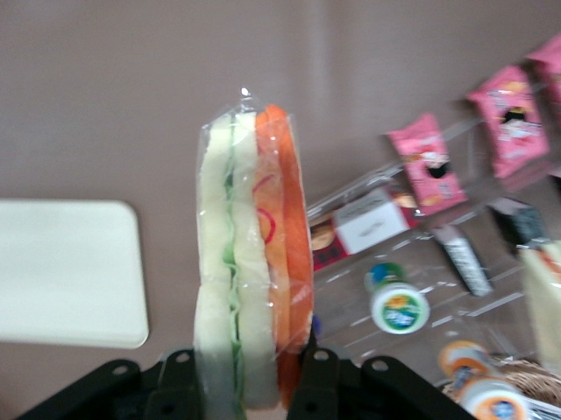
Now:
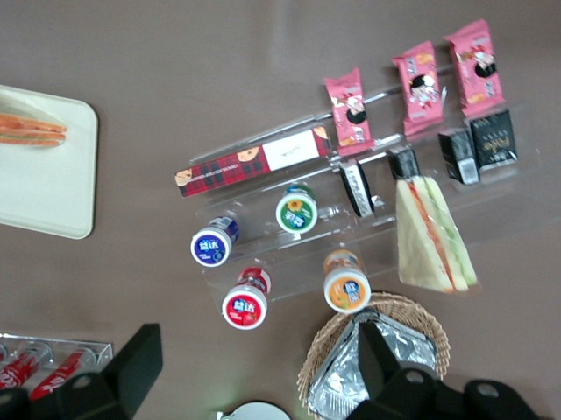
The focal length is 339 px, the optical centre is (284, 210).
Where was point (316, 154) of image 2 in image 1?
[405, 227]
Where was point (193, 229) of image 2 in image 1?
hidden
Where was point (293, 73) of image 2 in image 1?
[346, 128]
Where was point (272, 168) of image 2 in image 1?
[353, 251]
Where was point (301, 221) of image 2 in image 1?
[409, 319]
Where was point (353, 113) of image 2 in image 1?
[434, 166]
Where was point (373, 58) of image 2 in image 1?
[438, 93]
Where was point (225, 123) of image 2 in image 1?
hidden
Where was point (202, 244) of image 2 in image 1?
hidden
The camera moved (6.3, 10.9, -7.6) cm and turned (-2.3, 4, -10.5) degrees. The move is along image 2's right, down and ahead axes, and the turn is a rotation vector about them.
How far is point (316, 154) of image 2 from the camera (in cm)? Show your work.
Same point in image 1: (405, 227)
Lens distortion: small
Without the rotation = (405, 227) rotated by (2.3, -4, 10.5) degrees = (375, 232)
Shift in y = 232 - 154 = 78 px
Pixels from centre = 232 - 210 = 22 px
Depth = (focal length × move down - pixels from centre × move ahead) / shift = (339 × 10.9 - 22 × (-7.6)) / 78 = (3695.1 - (-167.2)) / 78 = 3862.3 / 78 = 49.5 cm
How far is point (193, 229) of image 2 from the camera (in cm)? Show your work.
Same point in image 1: hidden, so can't triangulate
Estimated depth ≈ 65.0 cm
